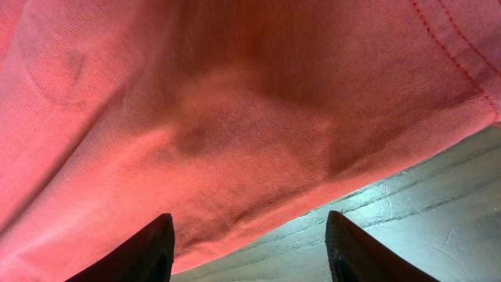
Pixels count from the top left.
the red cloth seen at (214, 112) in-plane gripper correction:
Left 1.6 centimeters, up 3.3 centimeters.
